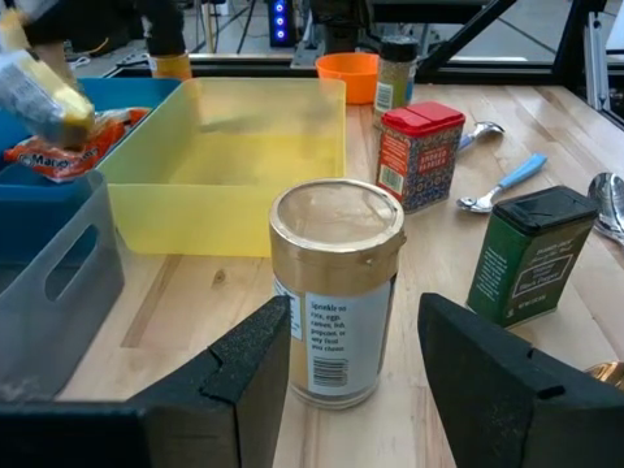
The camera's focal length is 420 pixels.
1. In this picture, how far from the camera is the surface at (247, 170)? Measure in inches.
17.7 in
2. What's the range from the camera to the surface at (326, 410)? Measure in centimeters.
23.0 cm
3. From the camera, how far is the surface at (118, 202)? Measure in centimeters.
30.0 cm
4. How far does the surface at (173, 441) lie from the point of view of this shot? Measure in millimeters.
41 mm
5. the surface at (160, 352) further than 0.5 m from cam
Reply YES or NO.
NO
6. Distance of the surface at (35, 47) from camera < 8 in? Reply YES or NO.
NO
